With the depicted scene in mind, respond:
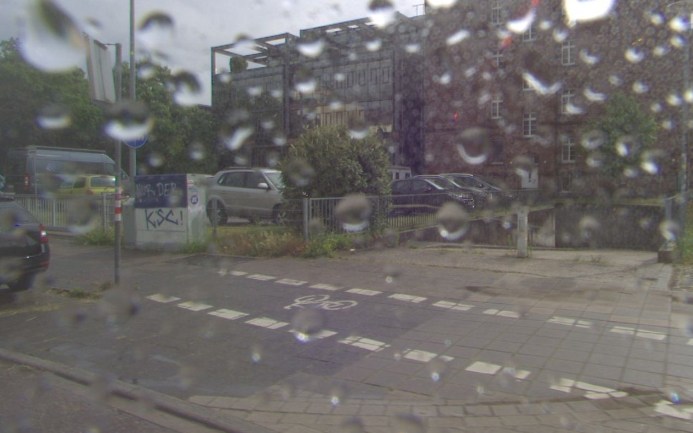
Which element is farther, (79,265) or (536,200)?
(536,200)

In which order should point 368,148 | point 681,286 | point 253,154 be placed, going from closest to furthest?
point 681,286 < point 368,148 < point 253,154

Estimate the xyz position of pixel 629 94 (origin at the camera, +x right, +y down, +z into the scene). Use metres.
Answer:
(21.56, -8.88, 38.86)

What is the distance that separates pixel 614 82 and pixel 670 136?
18.6 ft

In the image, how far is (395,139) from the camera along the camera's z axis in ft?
167

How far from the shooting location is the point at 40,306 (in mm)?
7531

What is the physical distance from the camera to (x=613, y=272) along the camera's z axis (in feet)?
29.4

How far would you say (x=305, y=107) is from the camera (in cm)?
5724

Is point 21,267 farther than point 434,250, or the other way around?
point 434,250

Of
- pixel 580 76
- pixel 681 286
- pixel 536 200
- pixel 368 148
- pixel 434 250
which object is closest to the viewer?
pixel 681 286

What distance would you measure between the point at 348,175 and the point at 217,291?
5335 mm

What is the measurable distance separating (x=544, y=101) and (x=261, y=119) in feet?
105

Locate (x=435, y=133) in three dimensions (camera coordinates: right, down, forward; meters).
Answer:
(8.21, -7.32, 48.77)

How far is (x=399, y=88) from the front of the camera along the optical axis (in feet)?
168

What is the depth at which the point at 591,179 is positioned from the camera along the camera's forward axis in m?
40.9

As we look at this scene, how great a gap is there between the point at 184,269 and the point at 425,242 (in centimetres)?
684

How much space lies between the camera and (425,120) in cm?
4910

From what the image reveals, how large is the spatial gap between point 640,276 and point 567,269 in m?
1.17

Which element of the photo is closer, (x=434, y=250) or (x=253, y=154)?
(x=434, y=250)

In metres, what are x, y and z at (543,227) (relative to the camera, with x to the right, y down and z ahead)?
(9.31, 0.50, 24.72)

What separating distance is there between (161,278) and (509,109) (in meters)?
39.9

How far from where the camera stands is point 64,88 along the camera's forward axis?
56264 millimetres

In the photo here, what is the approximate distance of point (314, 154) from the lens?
493 inches
